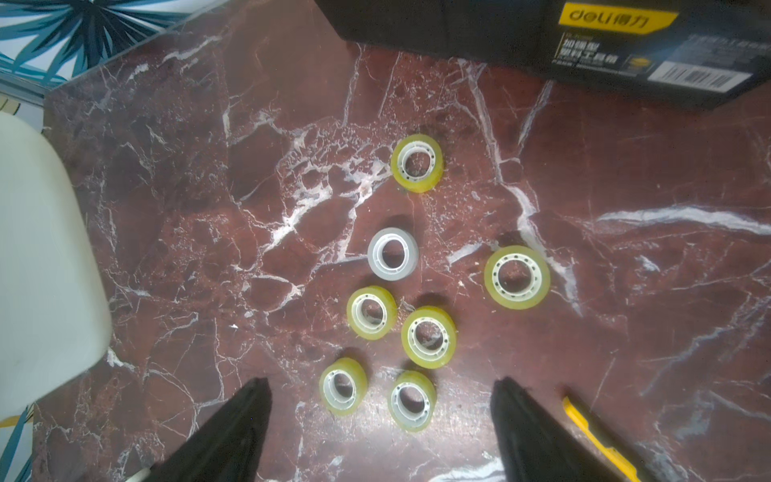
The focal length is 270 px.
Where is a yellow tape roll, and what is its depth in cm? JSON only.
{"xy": [419, 143], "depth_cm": 25.3}
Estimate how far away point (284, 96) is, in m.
0.328
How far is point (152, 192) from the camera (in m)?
0.400
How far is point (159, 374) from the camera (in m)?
0.375
